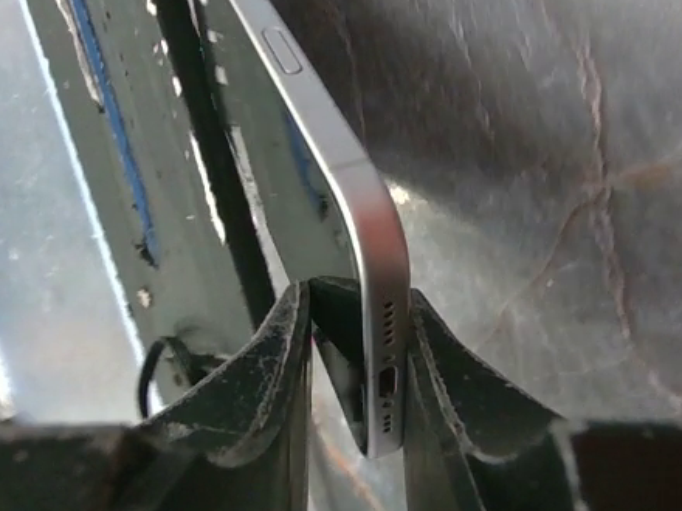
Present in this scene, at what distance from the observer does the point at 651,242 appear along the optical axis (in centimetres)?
13.6

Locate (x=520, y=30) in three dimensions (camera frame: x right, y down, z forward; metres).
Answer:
(0.039, -0.050, 0.142)

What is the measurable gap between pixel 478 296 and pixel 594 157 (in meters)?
0.053

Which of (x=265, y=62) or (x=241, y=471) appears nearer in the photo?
(x=241, y=471)

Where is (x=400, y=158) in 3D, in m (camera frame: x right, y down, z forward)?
(0.017, -0.027, 0.182)

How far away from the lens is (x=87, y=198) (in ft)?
1.160

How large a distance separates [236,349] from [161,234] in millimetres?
63

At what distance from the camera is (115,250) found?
345 millimetres

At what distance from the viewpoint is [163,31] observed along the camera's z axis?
25.1 centimetres

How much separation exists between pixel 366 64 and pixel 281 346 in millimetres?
103

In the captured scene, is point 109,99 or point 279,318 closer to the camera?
point 279,318

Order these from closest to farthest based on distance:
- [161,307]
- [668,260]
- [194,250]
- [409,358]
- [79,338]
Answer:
1. [409,358]
2. [668,260]
3. [194,250]
4. [161,307]
5. [79,338]

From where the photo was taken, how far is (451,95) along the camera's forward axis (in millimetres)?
162

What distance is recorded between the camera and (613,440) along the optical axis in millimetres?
34

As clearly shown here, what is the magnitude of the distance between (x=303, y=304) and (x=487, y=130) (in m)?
0.066

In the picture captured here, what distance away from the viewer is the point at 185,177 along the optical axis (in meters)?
0.274

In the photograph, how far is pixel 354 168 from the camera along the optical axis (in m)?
0.106

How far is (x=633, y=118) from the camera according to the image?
0.130m

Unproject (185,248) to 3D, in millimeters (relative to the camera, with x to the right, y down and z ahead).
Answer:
(-67, -3, 292)

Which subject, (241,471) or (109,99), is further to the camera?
(109,99)

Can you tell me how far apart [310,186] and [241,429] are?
5.6 centimetres

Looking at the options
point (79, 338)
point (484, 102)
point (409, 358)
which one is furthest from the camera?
point (79, 338)

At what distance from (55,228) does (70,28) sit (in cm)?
14.9
